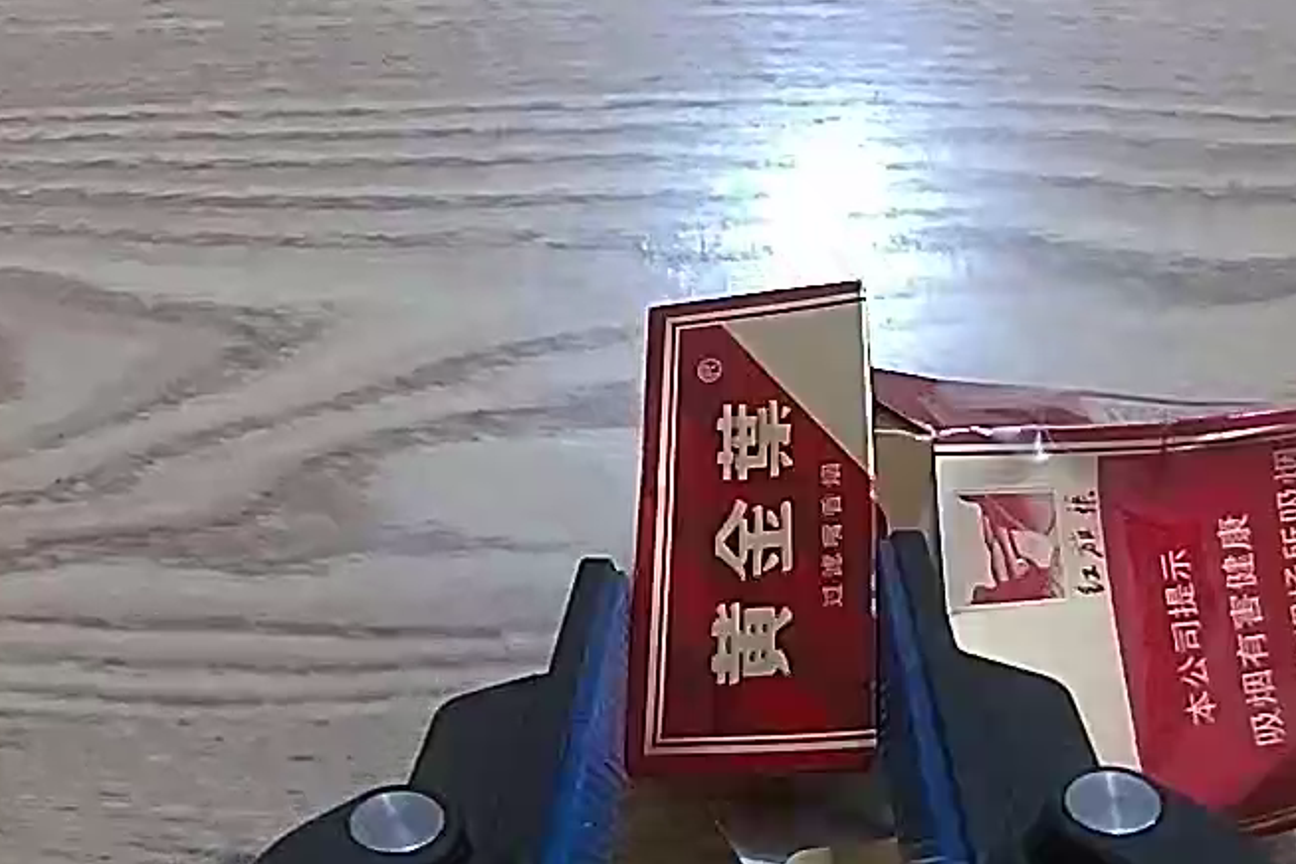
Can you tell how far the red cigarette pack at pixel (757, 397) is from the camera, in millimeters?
It's 135 mm away.
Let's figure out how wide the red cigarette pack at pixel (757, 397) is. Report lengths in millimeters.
Close to 25 mm.
